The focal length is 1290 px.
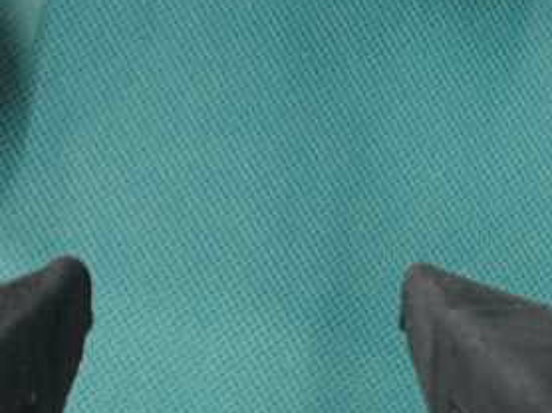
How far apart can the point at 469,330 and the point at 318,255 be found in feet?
0.394

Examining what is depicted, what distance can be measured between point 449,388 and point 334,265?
0.111 m

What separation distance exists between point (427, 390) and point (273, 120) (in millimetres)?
110

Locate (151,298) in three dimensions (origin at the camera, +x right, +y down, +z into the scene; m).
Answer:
(-0.023, 0.017, 0.238)

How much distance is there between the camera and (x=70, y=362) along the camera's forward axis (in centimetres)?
14.6

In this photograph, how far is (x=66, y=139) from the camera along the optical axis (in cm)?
24.0

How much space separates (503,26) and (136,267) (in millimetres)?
87

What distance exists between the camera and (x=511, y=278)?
0.250m

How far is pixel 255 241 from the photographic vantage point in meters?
0.243

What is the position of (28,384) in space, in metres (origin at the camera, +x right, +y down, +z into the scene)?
(-0.024, 0.017, 0.126)

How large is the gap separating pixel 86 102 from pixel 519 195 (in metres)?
0.086

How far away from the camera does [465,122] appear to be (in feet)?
0.832

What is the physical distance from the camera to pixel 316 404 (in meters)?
0.240

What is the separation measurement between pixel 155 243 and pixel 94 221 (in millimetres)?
12

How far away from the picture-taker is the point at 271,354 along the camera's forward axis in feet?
0.788

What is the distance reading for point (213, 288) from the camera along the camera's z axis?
240 millimetres

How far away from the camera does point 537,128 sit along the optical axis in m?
0.256

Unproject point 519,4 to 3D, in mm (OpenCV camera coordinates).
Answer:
(49, -40, 259)
